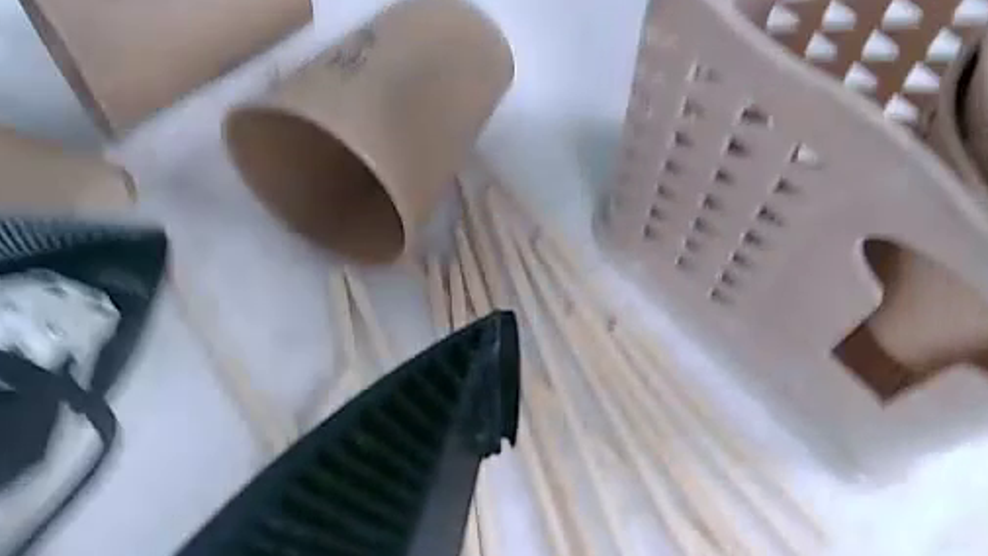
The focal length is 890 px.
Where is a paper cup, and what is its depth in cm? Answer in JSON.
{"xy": [382, 143], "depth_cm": 26.8}
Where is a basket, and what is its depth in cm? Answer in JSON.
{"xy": [826, 175], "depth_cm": 20.1}
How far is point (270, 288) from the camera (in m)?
0.331
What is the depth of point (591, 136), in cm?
38.4
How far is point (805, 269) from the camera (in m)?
0.238
